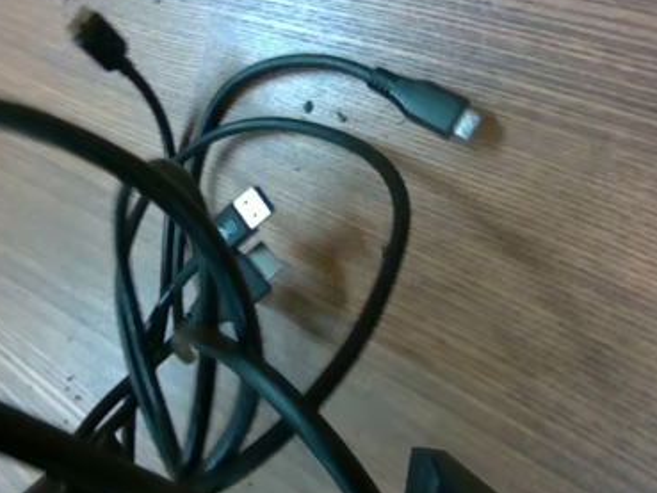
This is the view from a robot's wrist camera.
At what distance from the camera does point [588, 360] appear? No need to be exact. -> About 21 centimetres.
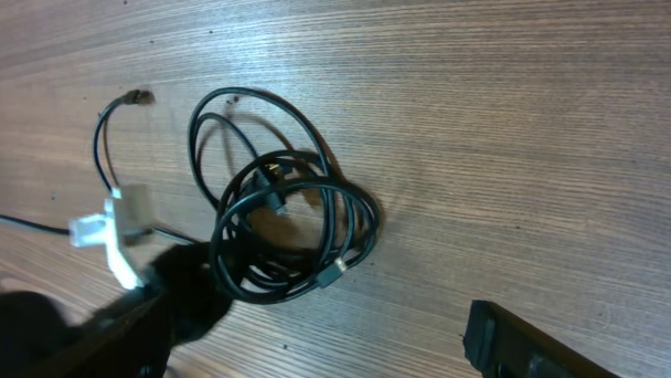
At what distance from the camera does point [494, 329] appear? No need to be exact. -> About 8 centimetres.
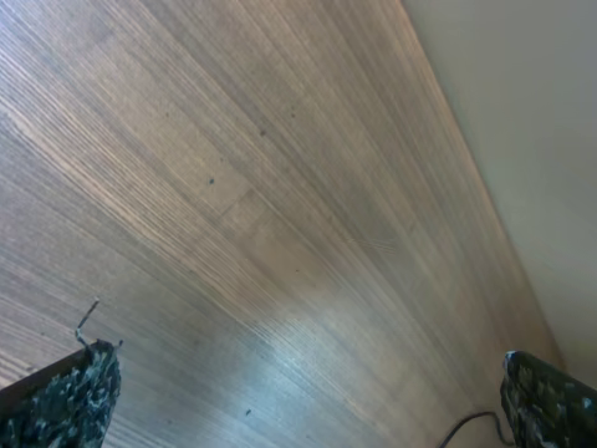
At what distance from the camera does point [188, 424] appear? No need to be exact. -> About 39 centimetres.
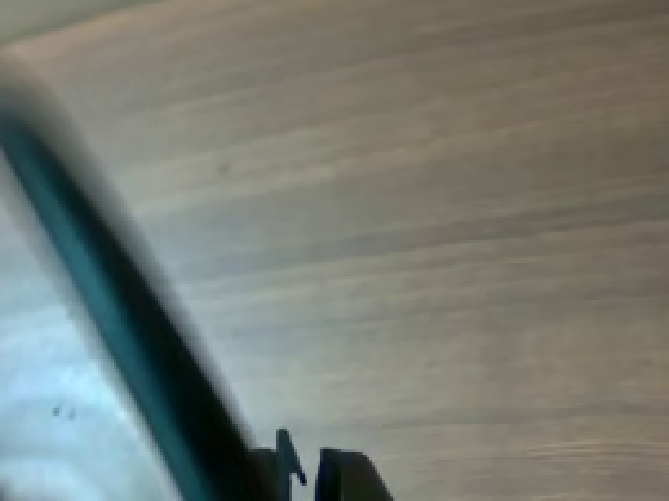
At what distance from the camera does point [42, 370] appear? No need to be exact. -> About 56 centimetres.
